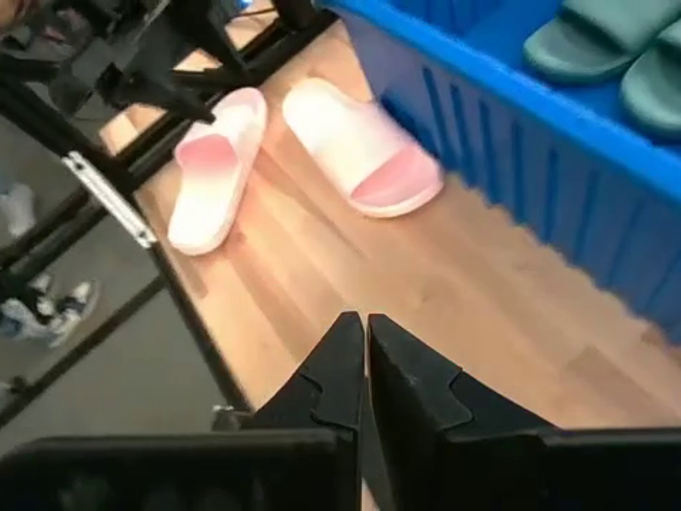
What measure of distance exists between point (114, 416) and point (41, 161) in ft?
5.063

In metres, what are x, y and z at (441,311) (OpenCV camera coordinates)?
(0.095, 0.053, 0.439)

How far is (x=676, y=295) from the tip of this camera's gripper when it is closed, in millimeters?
288

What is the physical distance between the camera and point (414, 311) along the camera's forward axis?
44.8 cm

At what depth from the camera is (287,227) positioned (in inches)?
21.56

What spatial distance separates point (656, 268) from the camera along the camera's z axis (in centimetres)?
29.9

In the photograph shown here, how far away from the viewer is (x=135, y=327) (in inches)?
66.15

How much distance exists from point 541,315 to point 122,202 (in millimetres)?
519

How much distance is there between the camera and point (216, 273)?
554 mm

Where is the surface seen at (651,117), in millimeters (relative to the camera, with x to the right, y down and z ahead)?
(275, -122, 410)

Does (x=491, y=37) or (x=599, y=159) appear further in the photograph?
(x=491, y=37)

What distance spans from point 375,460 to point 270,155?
40.6 centimetres

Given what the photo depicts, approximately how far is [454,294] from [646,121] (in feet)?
0.747

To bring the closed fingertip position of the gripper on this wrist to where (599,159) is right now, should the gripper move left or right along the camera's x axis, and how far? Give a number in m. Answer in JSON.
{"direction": "right", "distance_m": 0.126}

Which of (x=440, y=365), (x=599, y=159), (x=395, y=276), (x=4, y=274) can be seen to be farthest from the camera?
(x=4, y=274)

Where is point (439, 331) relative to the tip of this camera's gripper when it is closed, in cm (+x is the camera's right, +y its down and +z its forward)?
(8.3, 5.2, 32.2)

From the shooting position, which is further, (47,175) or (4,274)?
(47,175)

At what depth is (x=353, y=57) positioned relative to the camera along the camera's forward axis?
64.0 centimetres

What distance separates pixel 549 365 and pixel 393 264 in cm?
17.1

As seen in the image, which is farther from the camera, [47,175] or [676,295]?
[47,175]

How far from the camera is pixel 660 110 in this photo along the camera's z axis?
410mm

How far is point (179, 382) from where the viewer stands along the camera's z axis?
1507 mm

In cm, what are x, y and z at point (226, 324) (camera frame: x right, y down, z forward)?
(-12.8, 7.7, 51.7)

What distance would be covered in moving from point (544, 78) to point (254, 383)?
17.42 inches

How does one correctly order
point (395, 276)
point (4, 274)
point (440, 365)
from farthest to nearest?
point (4, 274) > point (395, 276) > point (440, 365)

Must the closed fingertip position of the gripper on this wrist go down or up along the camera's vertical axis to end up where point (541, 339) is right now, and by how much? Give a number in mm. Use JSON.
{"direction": "down", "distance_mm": 54}

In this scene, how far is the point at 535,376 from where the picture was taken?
1.269ft
